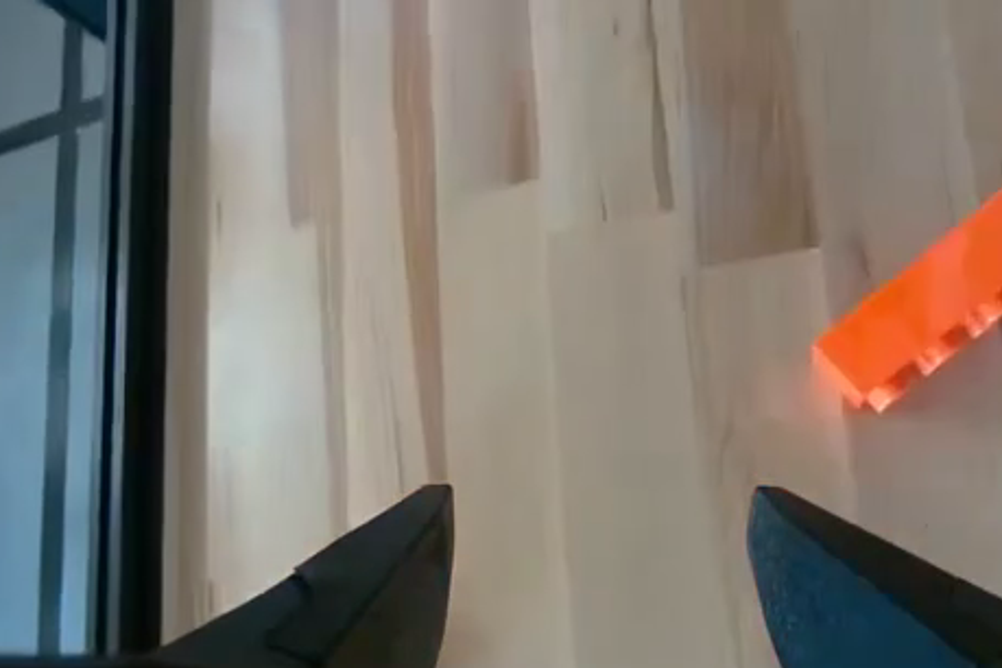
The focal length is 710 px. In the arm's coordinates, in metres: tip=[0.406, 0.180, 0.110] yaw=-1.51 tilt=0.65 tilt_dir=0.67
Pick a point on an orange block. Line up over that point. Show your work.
Orange block: pixel (996, 260)
Going straight down, the gripper lands at: (735, 521)
Error right in the picture ~ 0.070 m
Error up in the picture ~ 0.062 m
Picture right, in the arm's axes = (cos(yaw), sin(yaw)) = (cos(-1.51), sin(-1.51)) = (0.061, -0.998)
Picture up, in the arm's axes = (-sin(yaw), cos(yaw)) = (0.998, 0.061)
Move = error right * picture right + error up * picture up = 0.070 * (0.061, -0.998) + 0.062 * (0.998, 0.061) = (0.066, -0.066) m
Target = tip + move = (0.406, 0.180) + (0.066, -0.066) = (0.472, 0.114) m
Length of the move = sqrt(0.066**2 + (-0.066)**2) = 0.093 m
Lined up to begin with (within 0.02 m)? 0.093 >= 0.02, so no
